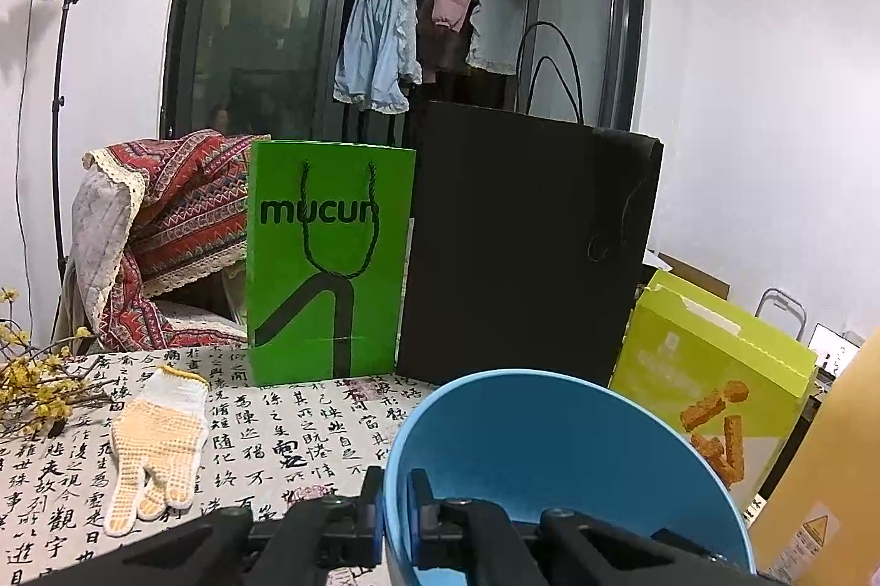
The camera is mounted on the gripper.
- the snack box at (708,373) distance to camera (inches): 15.6
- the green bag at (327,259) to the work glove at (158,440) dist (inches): 10.3
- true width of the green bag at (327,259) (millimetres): 183
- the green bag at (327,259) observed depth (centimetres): 50.2
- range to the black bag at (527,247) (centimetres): 48.9
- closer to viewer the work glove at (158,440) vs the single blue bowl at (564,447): single blue bowl
